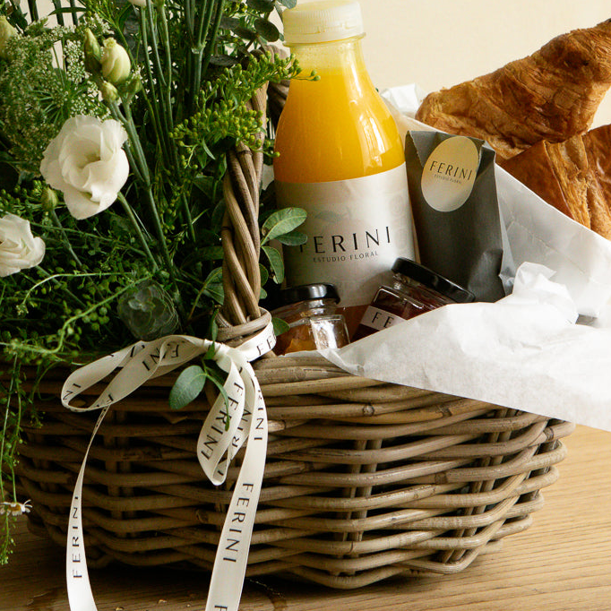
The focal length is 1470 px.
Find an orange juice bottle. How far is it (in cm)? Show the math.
Location: (339, 159)
Endpoints: (322, 1), (355, 327)
Size in the image = √((355 - 322)² + (327 - 1)²) = 328 px
Actual size ≈ 18.7 cm
Depth = focal length · actual size / size in the image = 1470 · 18.7 / 328 = 83.8 cm
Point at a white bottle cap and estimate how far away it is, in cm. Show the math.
Location: (322, 21)
Endpoints: (283, 26), (362, 17)
Size in the image = √((362 - 283)² + (26 - 17)²) = 80 px
Actual size ≈ 4.5 cm
Depth = focal length · actual size / size in the image = 1470 · 4.5 / 80 = 82.7 cm
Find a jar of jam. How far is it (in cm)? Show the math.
Location: (409, 296)
Endpoints: (355, 332), (453, 281)
Size in the image = √((453 - 355)² + (332 - 281)²) = 110 px
Actual size ≈ 6.1 cm
Depth = focal length · actual size / size in the image = 1470 · 6.1 / 110 = 81.5 cm
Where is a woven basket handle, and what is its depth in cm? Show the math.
Location: (242, 229)
Endpoints: (235, 326), (263, 87)
Size in the image = √((263 - 235)² + (326 - 87)²) = 241 px
Actual size ≈ 12.0 cm
Depth = focal length · actual size / size in the image = 1470 · 12.0 / 241 = 73.2 cm
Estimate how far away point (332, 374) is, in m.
0.738
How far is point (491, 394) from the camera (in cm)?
73.4
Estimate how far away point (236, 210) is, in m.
0.736
